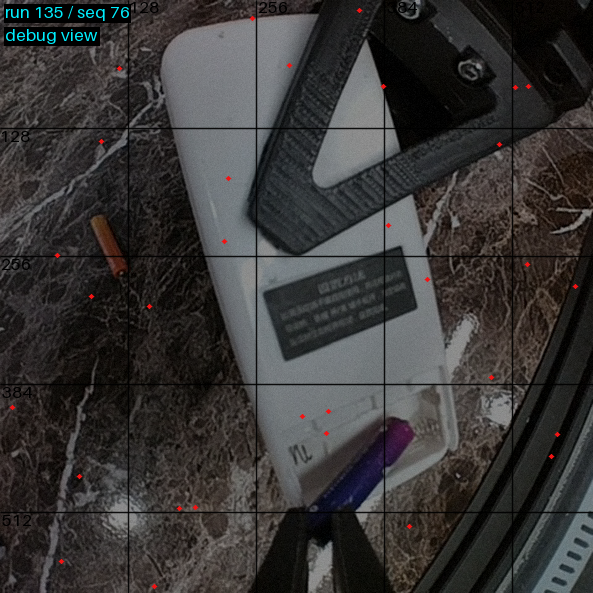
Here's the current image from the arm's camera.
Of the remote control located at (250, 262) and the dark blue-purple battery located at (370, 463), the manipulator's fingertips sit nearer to the dark blue-purple battery.
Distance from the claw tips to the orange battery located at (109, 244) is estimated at 8.4 inches.
